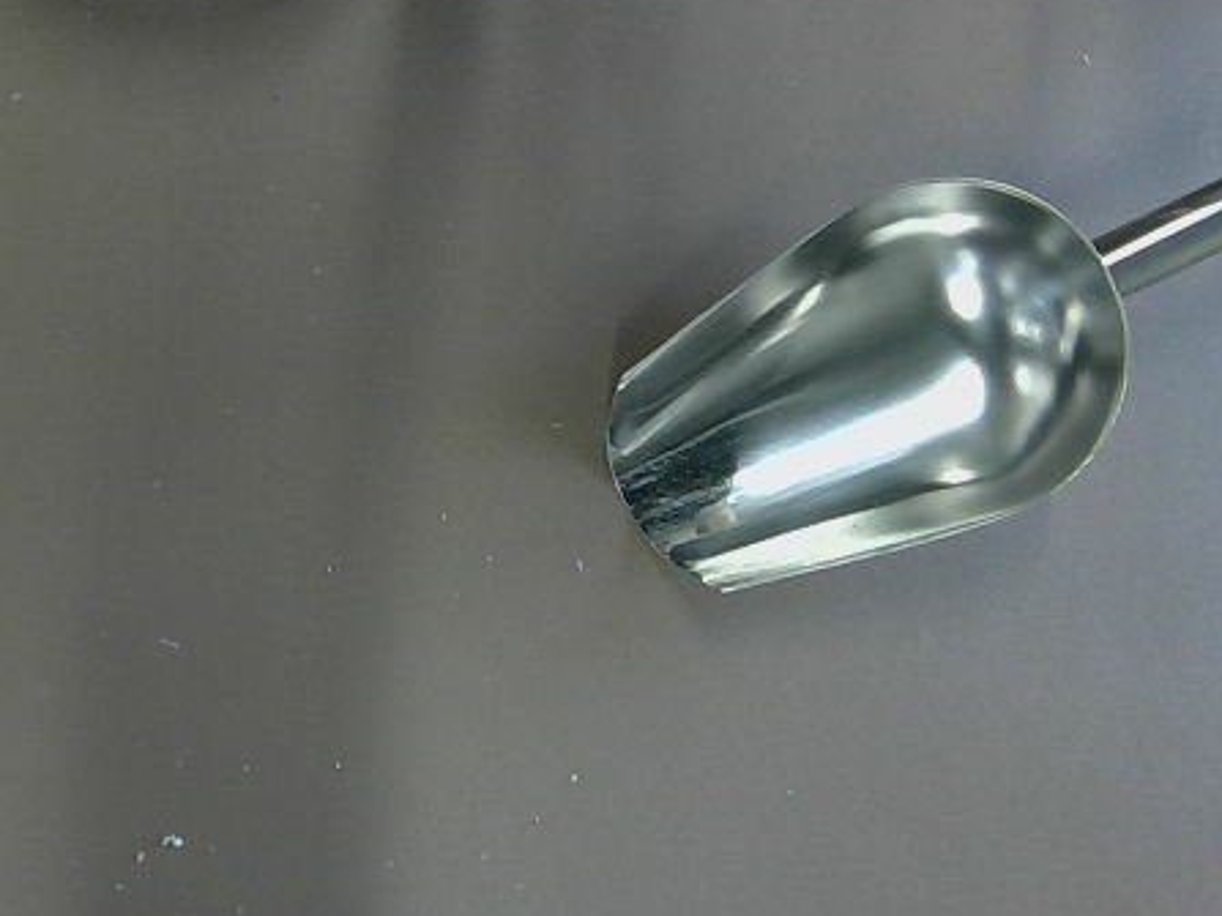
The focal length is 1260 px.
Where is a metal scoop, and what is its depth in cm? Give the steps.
Pixel: (887, 384)
Endpoints: (957, 180), (1092, 452)
Size in the image = √((1092 - 957)² + (452 - 180)²) = 304 px
True size ≈ 8.6 cm
Depth = focal length · true size / size in the image = 1260 · 8.6 / 304 = 35.6 cm
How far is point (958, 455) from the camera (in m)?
0.36
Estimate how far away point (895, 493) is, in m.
0.36
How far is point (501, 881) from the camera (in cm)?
37.3
